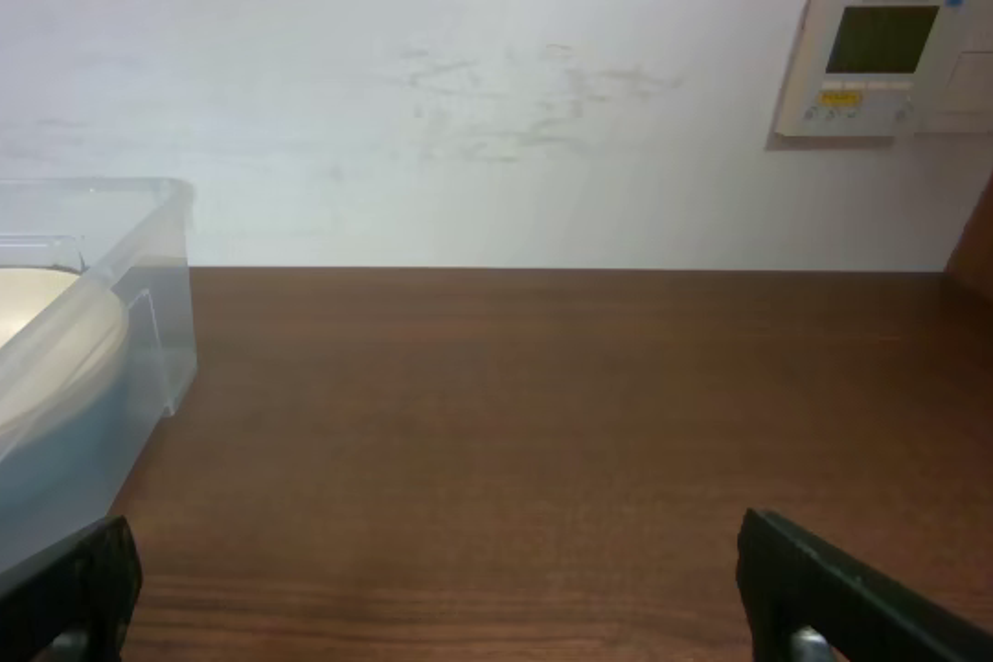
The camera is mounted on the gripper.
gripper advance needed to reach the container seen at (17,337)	13.0 centimeters
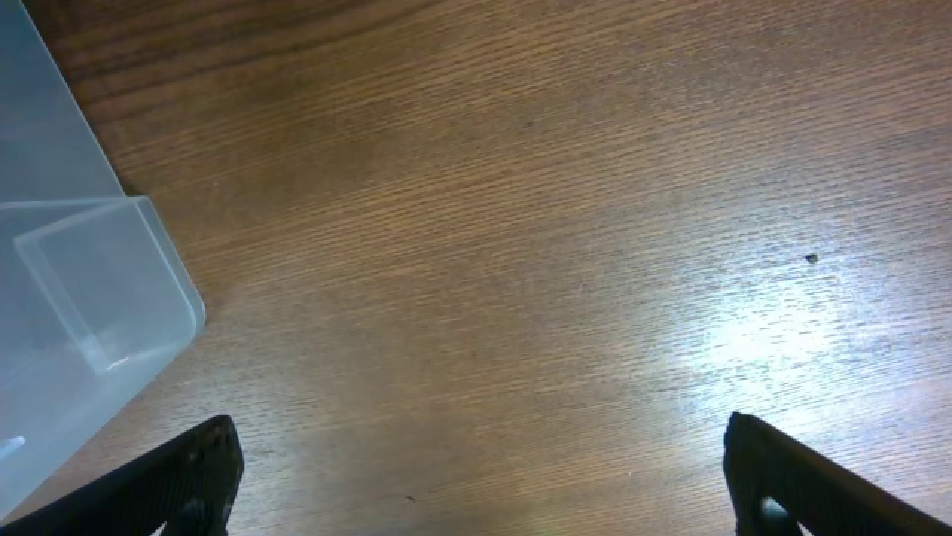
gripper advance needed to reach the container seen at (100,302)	13.5 centimeters
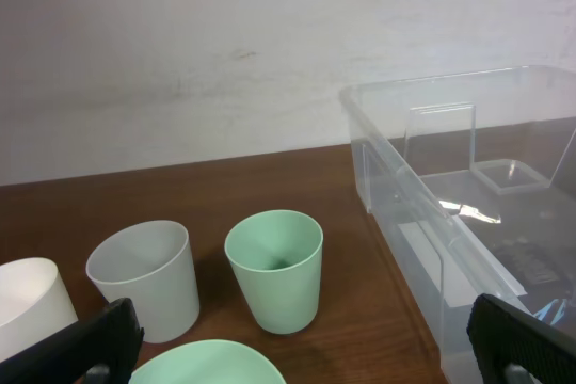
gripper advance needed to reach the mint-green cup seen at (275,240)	19.3 centimeters
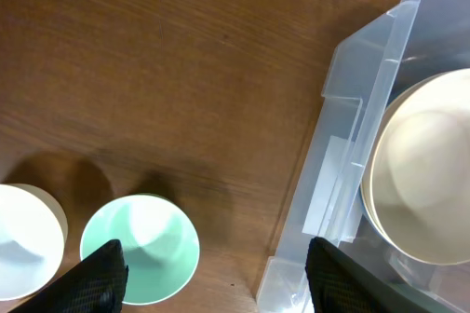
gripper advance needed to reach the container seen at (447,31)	23.2 centimeters
